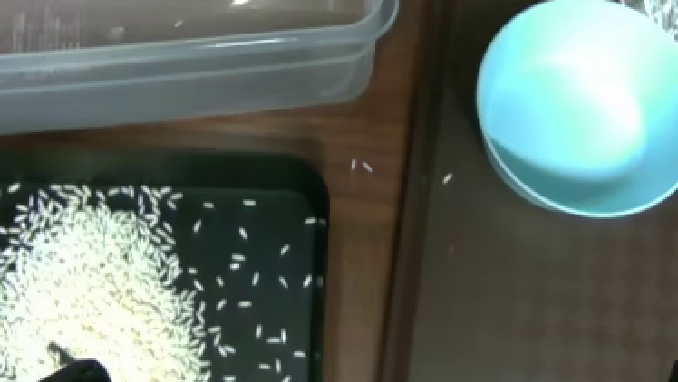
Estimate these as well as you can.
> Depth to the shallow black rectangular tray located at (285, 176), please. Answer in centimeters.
33.5
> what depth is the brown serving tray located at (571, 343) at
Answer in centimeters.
30.8
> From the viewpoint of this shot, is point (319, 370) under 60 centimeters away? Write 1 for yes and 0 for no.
1
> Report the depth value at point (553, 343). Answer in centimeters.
30.8
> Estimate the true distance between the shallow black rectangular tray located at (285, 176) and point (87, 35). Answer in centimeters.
14.9
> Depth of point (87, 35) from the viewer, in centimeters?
36.3
